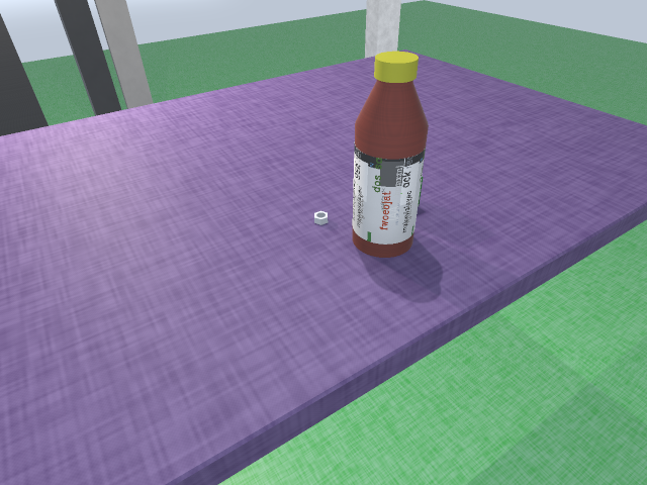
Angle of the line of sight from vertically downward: 52 deg
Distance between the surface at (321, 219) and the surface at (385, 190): 9.4 centimetres
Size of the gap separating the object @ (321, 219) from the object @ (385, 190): 2.9 centimetres
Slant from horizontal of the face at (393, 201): 90 deg
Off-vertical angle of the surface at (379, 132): 24 deg
